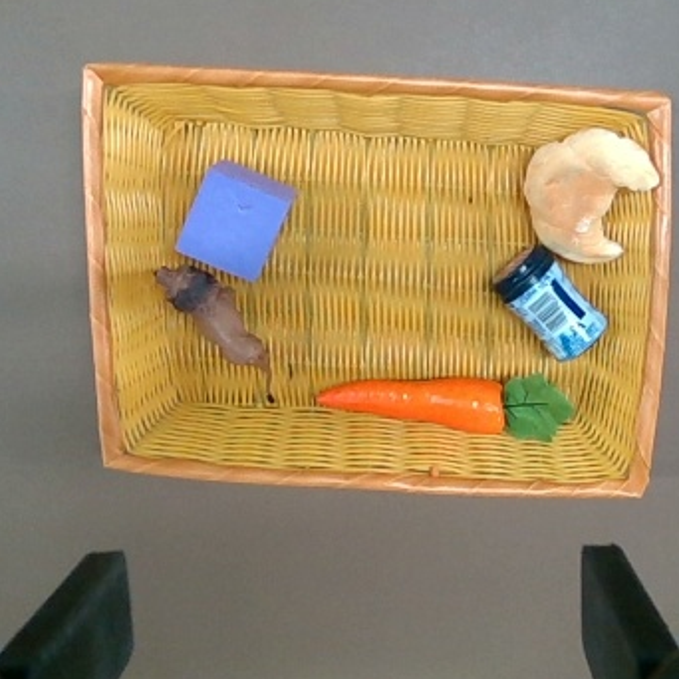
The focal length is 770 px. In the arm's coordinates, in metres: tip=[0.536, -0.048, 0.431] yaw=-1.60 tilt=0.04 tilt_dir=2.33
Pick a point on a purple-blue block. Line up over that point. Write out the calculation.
Purple-blue block: pixel (239, 211)
Going straight down, the gripper lands at: (406, 278)
Offset right in the picture ~ -0.109 m
Offset up in the picture ~ 0.055 m
Picture right, in the arm's axes = (cos(yaw), sin(yaw)) = (cos(-1.60), sin(-1.60)) = (-0.029, -1.000)
Picture up, in the arm's axes = (-sin(yaw), cos(yaw)) = (1.000, -0.029)
Move = offset right * picture right + offset up * picture up = -0.109 * (-0.029, -1.000) + 0.055 * (1.000, -0.029) = (0.058, 0.107) m
Goal = tip + move = (0.536, -0.048) + (0.058, 0.107) = (0.594, 0.059) m
Distance to move = sqrt(0.058**2 + 0.107**2) = 0.122 m
Already lined up (within 0.02 m)? 0.122 >= 0.02, so no
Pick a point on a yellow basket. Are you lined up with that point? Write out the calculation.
Yellow basket: pixel (402, 167)
Going straight down, the gripper lands at: (406, 278)
Offset right in the picture ~ -0.001 m
Offset up in the picture ~ 0.082 m
Picture right, in the arm's axes = (cos(yaw), sin(yaw)) = (cos(-1.60), sin(-1.60)) = (-0.029, -1.000)
Picture up, in the arm's axes = (-sin(yaw), cos(yaw)) = (1.000, -0.029)
Move = offset right * picture right + offset up * picture up = -0.001 * (-0.029, -1.000) + 0.082 * (1.000, -0.029) = (0.082, -0.001) m
Goal = tip + move = (0.536, -0.048) + (0.082, -0.001) = (0.618, -0.049) m
Distance to move = sqrt(0.082**2 + (-0.001)**2) = 0.082 m
Lined up (within 0.02 m)? 0.082 >= 0.02, so no
